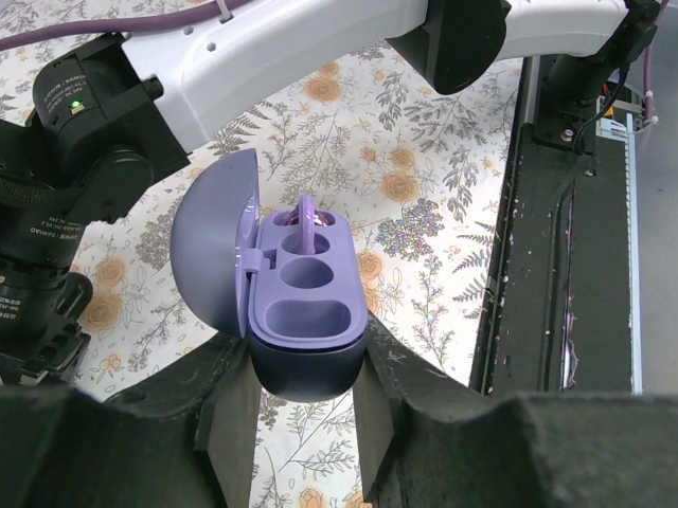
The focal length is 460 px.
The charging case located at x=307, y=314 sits 10 cm from the camera.
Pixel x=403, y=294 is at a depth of 44 cm.
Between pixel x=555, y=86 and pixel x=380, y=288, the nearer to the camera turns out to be pixel x=380, y=288.
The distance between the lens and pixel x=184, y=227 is 10 cm.
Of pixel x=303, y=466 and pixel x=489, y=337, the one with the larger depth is pixel x=489, y=337.
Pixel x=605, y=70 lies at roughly 53 cm from the camera.
